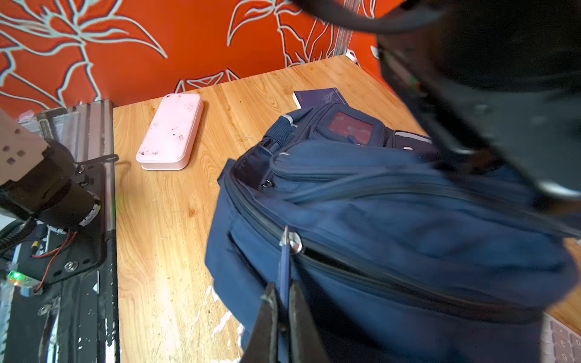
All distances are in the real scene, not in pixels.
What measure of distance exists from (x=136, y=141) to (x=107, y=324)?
322 millimetres

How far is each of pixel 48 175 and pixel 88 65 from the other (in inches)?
13.50

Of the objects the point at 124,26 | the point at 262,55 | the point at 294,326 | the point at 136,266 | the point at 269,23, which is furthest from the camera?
the point at 262,55

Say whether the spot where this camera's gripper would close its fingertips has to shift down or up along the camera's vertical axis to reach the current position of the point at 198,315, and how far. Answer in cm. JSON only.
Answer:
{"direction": "down", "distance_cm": 12.8}

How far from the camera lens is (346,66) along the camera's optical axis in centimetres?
66.8

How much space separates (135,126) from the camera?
47.0 centimetres

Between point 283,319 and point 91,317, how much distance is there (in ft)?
1.132

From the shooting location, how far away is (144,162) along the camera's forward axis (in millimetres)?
383

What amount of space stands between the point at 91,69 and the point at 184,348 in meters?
0.576

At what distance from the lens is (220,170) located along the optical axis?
0.410 meters

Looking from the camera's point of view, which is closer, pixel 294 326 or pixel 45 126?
pixel 294 326

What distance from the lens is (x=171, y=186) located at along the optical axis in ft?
1.263

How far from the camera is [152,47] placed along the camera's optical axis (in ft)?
1.615

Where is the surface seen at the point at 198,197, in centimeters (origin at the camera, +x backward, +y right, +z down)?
(-37.4, -15.5, 3.8)

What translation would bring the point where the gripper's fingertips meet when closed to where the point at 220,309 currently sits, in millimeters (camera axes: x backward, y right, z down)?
(-185, -85, 124)

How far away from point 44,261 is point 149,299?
0.174 m

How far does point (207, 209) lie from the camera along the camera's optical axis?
0.362 metres

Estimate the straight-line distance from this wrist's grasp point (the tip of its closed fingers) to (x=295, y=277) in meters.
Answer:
0.043

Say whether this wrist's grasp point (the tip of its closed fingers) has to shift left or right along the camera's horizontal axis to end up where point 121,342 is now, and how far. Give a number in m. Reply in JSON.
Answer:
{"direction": "left", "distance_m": 0.203}

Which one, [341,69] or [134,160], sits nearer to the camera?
[134,160]

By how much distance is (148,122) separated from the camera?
47.6 centimetres

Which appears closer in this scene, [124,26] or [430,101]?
[430,101]

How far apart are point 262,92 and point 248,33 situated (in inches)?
6.35

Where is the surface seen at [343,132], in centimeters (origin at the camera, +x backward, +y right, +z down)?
(-39.1, 11.4, -7.6)

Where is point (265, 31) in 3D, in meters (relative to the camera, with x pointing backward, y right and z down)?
(-0.588, -0.053, -0.388)

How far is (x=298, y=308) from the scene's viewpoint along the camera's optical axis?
0.074 m

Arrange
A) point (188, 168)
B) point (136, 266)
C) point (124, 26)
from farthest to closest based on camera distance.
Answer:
point (124, 26)
point (188, 168)
point (136, 266)
